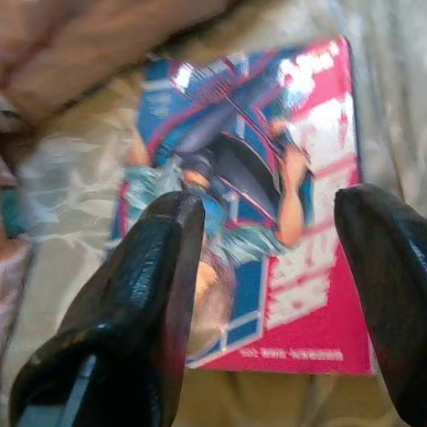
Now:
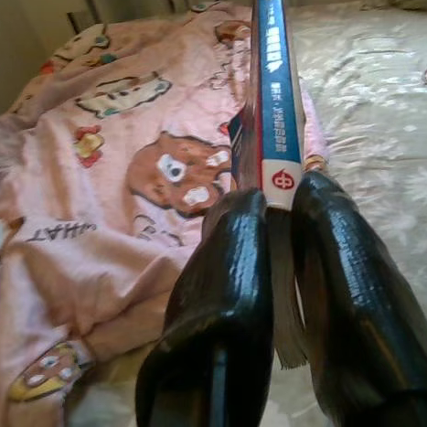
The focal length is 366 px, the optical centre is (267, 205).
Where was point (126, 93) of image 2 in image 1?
out of view
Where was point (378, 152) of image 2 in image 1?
out of view
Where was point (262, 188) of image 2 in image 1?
moved
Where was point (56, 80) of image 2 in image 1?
out of view
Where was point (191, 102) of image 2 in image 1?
out of view
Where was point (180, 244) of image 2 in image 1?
out of view
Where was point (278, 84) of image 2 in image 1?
moved
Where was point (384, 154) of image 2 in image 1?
out of view
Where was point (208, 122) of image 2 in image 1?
out of view
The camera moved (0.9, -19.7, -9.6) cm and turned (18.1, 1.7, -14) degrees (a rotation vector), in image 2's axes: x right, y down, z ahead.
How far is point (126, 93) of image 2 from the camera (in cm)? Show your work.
Same point in image 1: out of view, so can't triangulate
Estimated depth: about 83.0 cm
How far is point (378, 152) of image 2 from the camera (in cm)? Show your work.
Same point in image 1: out of view, so can't triangulate
Estimated depth: about 64.4 cm
